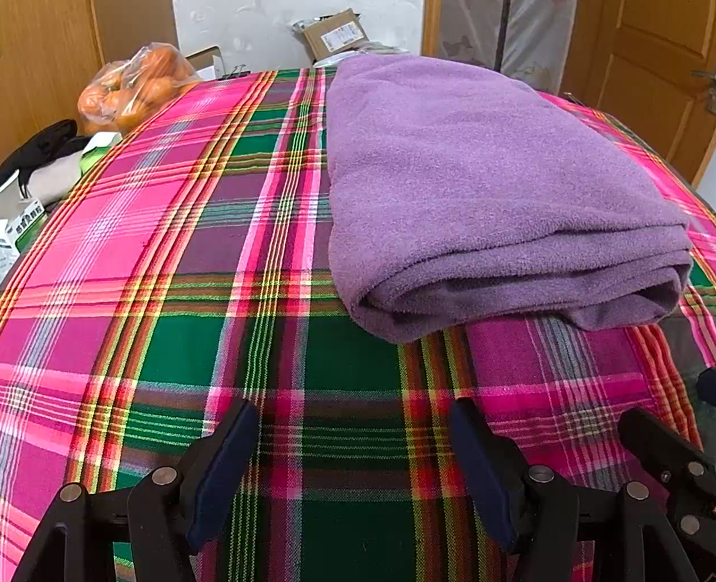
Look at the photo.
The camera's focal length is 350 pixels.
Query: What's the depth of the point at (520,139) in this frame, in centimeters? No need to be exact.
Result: 13 cm or so.
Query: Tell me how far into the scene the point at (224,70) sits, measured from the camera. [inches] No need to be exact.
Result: 45 in, roughly.
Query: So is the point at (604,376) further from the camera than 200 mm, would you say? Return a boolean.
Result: False
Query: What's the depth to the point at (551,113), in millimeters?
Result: 142 mm or so.
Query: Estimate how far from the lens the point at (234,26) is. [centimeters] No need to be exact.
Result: Looks like 101 cm.
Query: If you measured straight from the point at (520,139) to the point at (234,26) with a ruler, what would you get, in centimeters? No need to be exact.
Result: Just about 142 cm.
